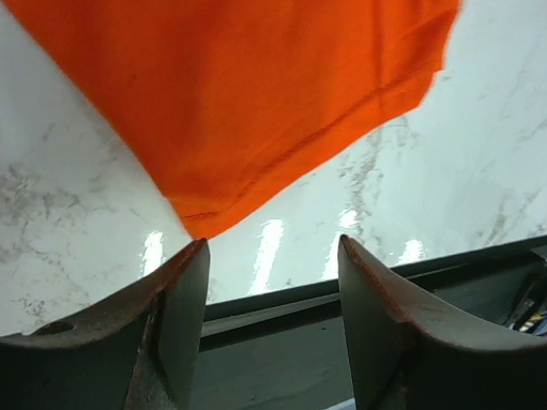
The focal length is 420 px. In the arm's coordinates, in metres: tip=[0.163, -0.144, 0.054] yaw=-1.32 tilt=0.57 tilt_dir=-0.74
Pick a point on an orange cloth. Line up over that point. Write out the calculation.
Orange cloth: pixel (240, 58)
Spot straight below the gripper: (226, 193)
Gap right in the picture: about 0.010 m
Gap up in the picture: about 0.056 m
Picture right, in the arm's axes = (cos(yaw), sin(yaw)) = (cos(-1.32), sin(-1.32)) = (0.248, -0.969)
Picture up, in the arm's axes = (-sin(yaw), cos(yaw)) = (0.969, 0.248)
Move = gap right * picture right + gap up * picture up = 0.010 * (0.248, -0.969) + 0.056 * (0.969, 0.248) = (0.057, 0.004) m
Goal = tip + move = (0.163, -0.144) + (0.057, 0.004) = (0.220, -0.140) m
Distance to move = sqrt(0.057^2 + 0.004^2) = 0.057 m
Lined up before the move (within 0.02 m)? 0.057 >= 0.02, so no
